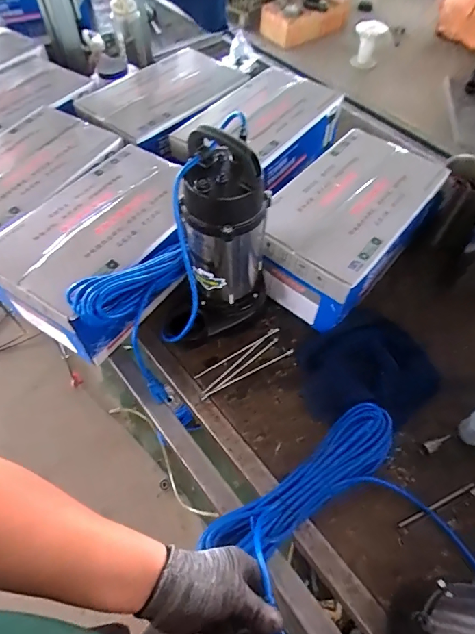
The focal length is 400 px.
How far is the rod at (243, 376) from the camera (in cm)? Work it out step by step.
Edges: (202, 395), (292, 349)
Physical size ≈ 19.0 cm
Apparent size = √((292 − 202)² + (395 − 349)²) = 101 px
Distance = focal length × physical size / apparent size = 400 × 19.0 / 101 = 75.2 cm
